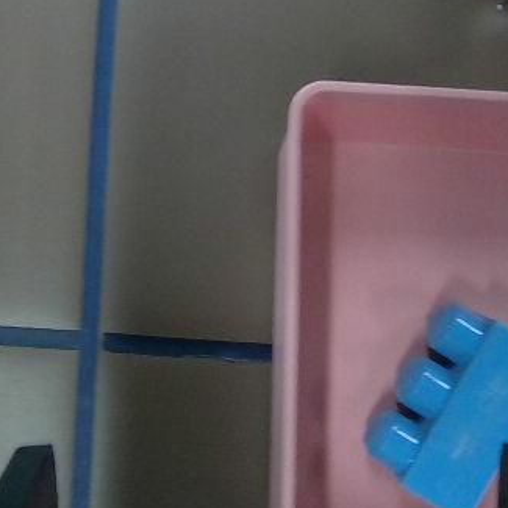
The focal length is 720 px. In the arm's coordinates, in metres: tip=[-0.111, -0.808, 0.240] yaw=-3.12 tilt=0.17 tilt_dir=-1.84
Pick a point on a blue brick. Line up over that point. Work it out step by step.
Blue brick: at (474, 404)
Going straight down, the gripper lands at: (231, 319)
Gap right in the image ≈ 0.114 m
Gap up in the image ≈ -0.036 m
Image right, in the arm's axes = (cos(yaw), sin(yaw)) = (cos(-3.12), sin(-3.12)) = (-1.000, -0.022)
Image up, in the arm's axes = (-sin(yaw), cos(yaw)) = (0.022, -1.000)
Move = gap right × image right + gap up × image up = 0.114 × (-1.000, -0.022) + (-0.036) × (0.022, -1.000) = (-0.115, 0.033) m
Target = tip + move = (-0.111, -0.808) + (-0.115, 0.033) = (-0.226, -0.775) m
Length of the move = √((-0.115)² + 0.033²) = 0.120 m
Lined up to begin with (within 0.02 m)? 0.120 ≥ 0.02, so no
